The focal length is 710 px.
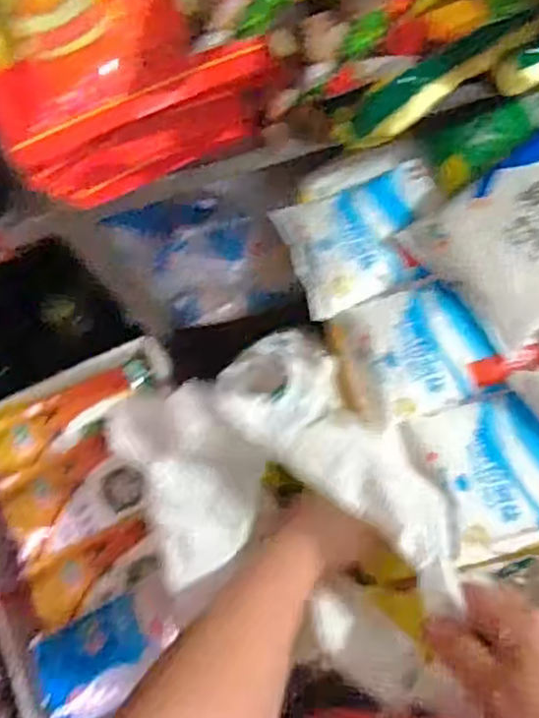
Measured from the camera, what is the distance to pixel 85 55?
15.29 inches

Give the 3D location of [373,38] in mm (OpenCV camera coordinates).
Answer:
(60, -185, 394)

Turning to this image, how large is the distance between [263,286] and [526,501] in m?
0.38

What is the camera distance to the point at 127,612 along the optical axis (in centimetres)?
76.5

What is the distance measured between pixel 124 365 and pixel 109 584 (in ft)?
0.73

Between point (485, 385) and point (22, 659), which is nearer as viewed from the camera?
point (485, 385)

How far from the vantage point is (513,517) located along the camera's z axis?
0.57 meters

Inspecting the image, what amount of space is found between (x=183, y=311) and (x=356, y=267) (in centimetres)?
23.2

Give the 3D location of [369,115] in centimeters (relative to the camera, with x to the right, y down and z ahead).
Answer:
(6.9, -16.8, 47.7)

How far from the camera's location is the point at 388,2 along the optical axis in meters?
0.38

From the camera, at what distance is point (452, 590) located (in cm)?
42.0

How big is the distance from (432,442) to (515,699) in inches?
10.14

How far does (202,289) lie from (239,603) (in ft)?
1.38

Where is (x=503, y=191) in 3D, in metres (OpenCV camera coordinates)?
(0.196, -0.140, 0.575)

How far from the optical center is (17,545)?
76.0cm

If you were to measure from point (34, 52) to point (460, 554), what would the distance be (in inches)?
18.82

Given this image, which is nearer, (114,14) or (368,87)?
(114,14)

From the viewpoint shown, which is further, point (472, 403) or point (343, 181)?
point (343, 181)

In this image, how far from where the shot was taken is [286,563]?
1.547ft

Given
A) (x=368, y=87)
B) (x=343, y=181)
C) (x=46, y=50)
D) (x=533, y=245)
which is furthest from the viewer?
(x=343, y=181)

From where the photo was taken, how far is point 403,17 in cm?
38.7

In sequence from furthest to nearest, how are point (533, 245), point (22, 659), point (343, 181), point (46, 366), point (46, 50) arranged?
point (46, 366)
point (22, 659)
point (343, 181)
point (533, 245)
point (46, 50)

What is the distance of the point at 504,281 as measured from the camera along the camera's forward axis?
575 millimetres
